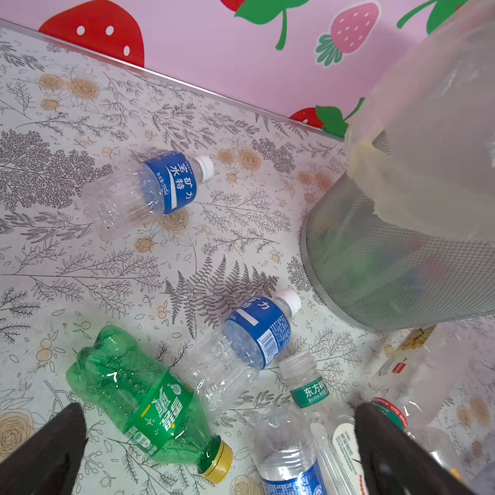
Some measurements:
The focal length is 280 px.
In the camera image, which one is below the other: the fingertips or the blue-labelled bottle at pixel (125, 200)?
The fingertips appear below the blue-labelled bottle at pixel (125, 200) in the camera image.
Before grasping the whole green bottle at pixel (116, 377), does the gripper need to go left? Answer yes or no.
Yes
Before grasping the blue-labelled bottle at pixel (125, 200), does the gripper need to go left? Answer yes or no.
Yes
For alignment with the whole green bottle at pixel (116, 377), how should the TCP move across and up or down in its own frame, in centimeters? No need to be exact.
You'd move 9 cm left and 10 cm down.
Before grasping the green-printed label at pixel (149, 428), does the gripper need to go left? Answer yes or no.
Yes
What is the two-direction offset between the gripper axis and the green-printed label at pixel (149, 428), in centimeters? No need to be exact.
Shift 6 cm left and 13 cm down.
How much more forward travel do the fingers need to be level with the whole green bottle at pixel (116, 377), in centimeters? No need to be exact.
That'd be 11 cm.
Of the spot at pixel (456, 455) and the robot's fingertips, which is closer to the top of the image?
The robot's fingertips are closer to the top edge than the spot at pixel (456, 455).
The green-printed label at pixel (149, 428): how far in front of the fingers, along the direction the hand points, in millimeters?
83 mm forward.
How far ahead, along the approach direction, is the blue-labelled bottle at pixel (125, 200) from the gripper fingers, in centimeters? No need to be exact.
Approx. 22 cm.
